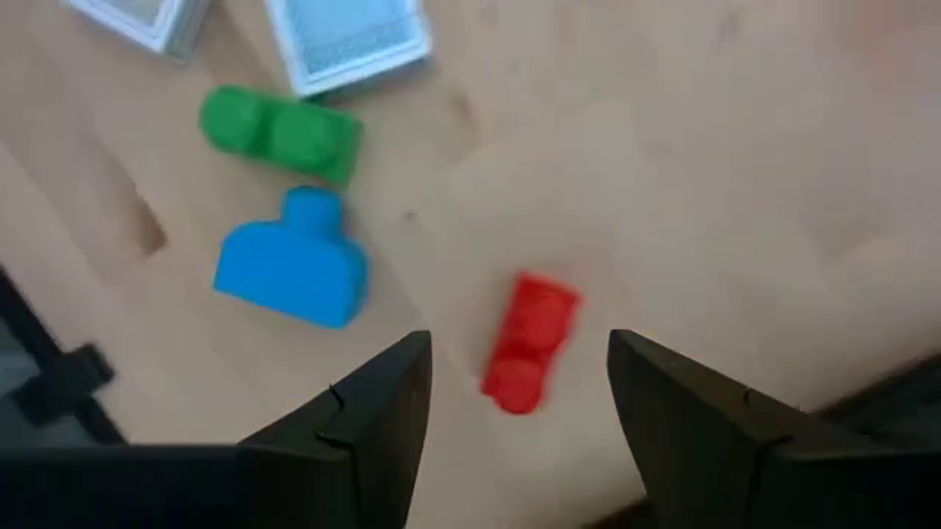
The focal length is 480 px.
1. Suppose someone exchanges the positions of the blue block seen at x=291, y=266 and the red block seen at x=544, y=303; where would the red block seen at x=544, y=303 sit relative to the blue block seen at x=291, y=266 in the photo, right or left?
Left.
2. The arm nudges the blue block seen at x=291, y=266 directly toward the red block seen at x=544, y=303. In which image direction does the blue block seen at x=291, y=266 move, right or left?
Right.
